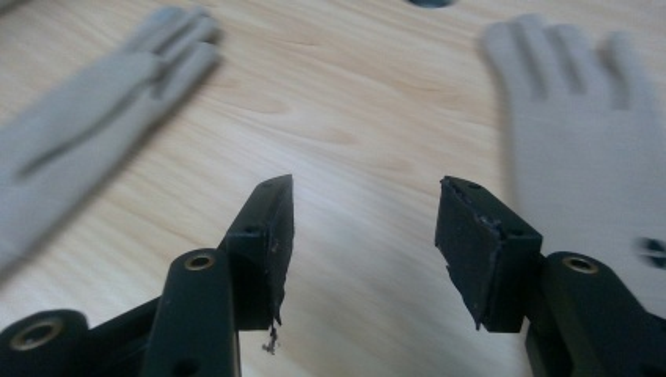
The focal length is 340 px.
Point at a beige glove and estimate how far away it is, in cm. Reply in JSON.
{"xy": [68, 140], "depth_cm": 20.5}
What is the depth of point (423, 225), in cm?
17.3
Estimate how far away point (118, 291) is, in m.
0.16
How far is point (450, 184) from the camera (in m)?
0.10
